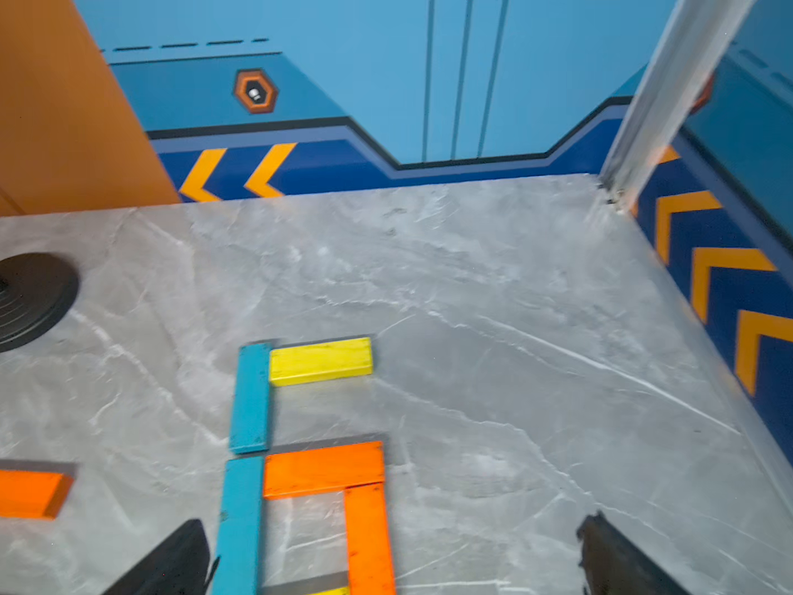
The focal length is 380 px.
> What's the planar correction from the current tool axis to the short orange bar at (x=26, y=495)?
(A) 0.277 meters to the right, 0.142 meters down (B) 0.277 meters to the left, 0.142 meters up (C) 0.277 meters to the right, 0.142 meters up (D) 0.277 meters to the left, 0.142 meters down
(D) 0.277 meters to the left, 0.142 meters down
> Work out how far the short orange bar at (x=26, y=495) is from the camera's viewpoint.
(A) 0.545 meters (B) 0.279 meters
(B) 0.279 meters
